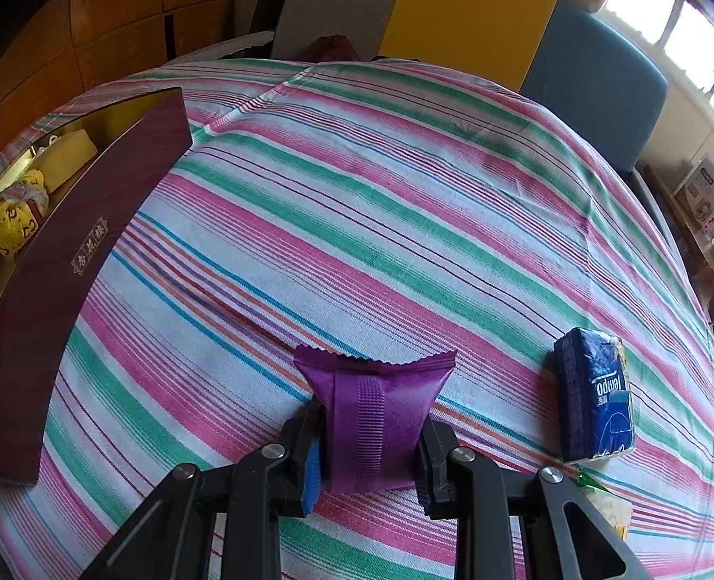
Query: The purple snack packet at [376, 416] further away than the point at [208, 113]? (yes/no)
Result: No.
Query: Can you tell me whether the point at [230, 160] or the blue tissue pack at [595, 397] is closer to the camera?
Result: The blue tissue pack at [595, 397].
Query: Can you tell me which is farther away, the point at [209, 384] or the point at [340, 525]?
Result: The point at [209, 384].
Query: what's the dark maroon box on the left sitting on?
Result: It's sitting on a striped cloth.
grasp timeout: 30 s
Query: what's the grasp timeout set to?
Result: 30 s
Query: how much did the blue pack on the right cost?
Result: Can't tell from the photo.
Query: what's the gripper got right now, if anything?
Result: It's holding a purple wrapped packet between its fingers.
